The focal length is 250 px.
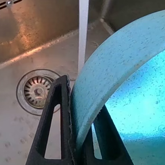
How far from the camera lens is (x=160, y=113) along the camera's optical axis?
162mm

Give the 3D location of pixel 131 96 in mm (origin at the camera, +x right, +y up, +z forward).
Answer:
(29, -9, 156)

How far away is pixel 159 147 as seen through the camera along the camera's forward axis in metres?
0.16

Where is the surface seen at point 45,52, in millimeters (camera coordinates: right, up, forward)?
(-92, 72, 603)

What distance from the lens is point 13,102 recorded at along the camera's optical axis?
21.36 inches

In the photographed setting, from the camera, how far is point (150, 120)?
16.2 cm

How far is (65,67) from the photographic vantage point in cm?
60.0

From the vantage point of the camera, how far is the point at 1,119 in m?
0.52

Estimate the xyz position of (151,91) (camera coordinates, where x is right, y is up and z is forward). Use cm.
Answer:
(4.2, -0.6, 15.8)

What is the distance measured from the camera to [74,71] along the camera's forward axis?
0.60m

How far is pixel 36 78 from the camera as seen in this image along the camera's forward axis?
575 mm

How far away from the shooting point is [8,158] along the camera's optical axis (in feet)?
1.61
